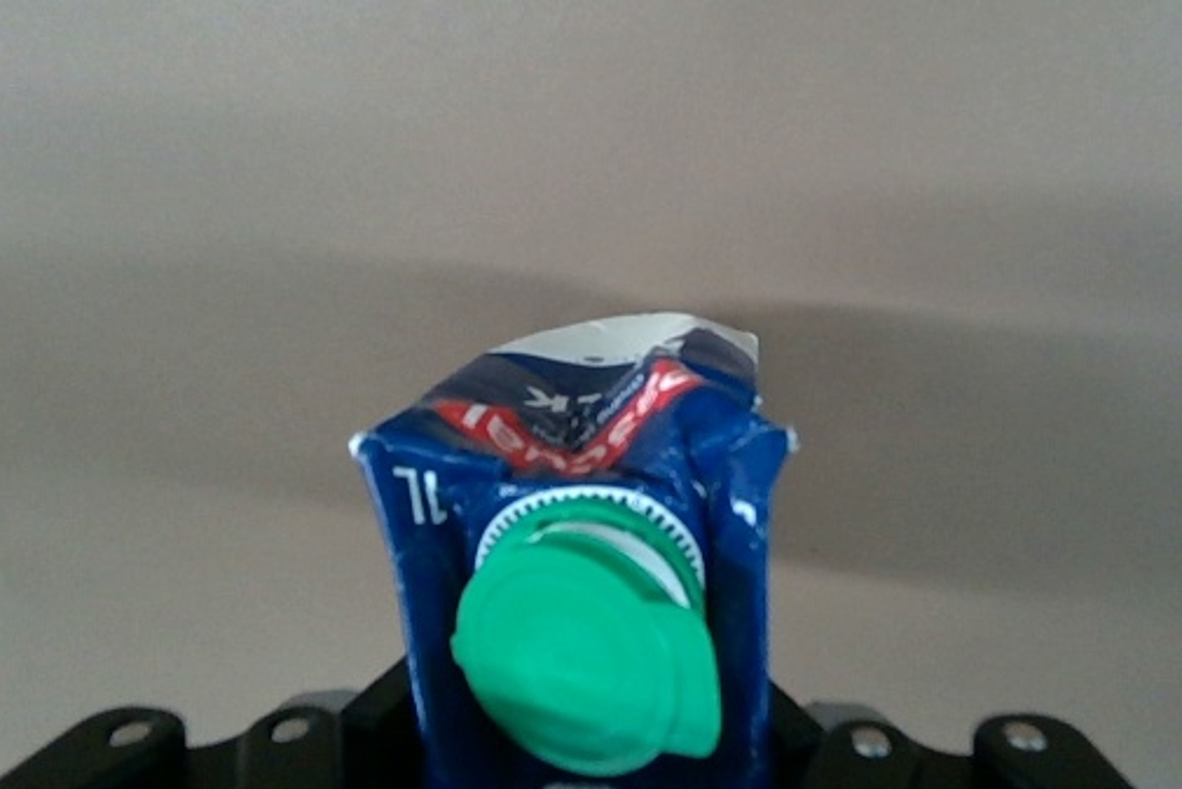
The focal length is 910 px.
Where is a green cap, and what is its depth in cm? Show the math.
Pixel: (581, 640)
Endpoints: (552, 497), (607, 772)
Apparent size = sqrt((607 - 552)^2 + (772 - 497)^2) = 280 px
True size: about 3.2 cm
Distance = focal length * true size / apparent size = 910 * 3.2 / 280 = 10.4 cm
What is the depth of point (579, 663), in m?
0.100
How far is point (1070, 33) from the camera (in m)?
0.271
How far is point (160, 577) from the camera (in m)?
0.368
